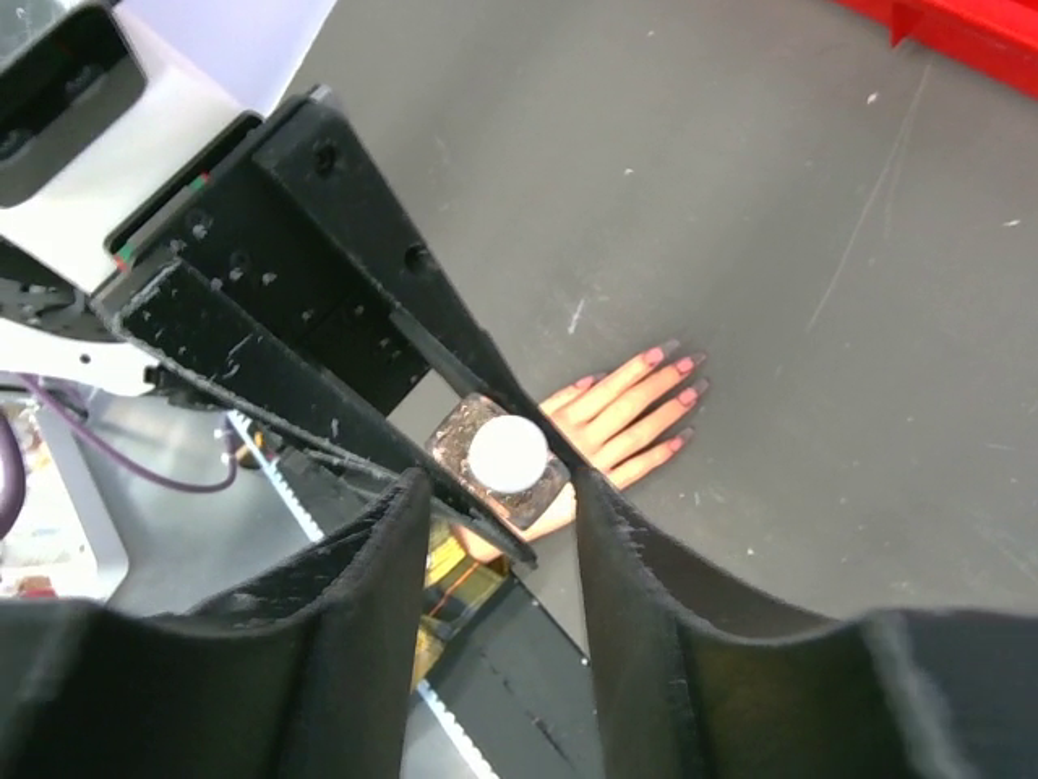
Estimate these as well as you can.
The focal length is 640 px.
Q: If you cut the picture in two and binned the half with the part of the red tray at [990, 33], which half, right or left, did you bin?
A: right
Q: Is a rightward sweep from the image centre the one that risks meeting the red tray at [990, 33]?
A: yes
